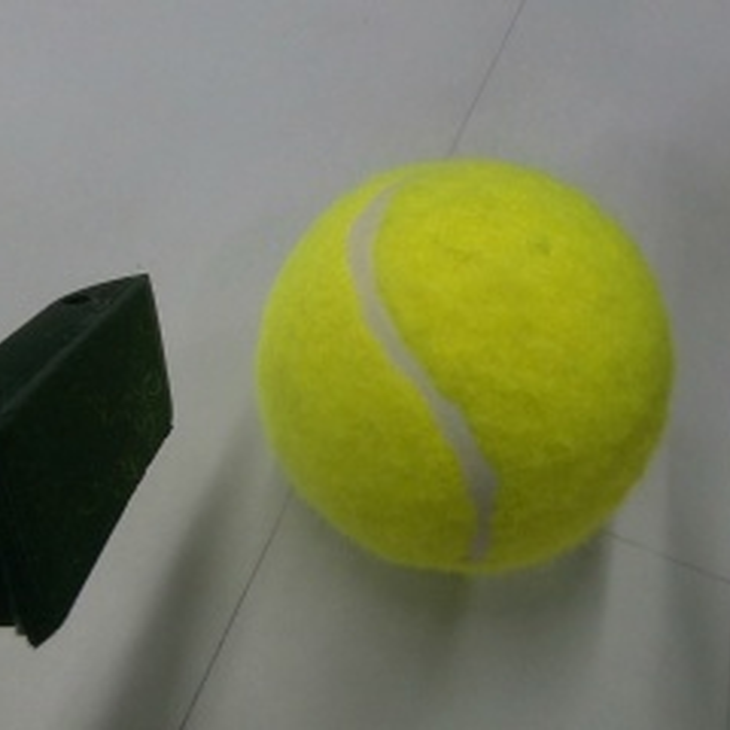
**Would the tennis ball go between two walls 100 millimeters apart?
A) No B) Yes**
B

**Estimate the camera's range to the tennis ball.
A) 39 millimeters B) 80 millimeters**
B

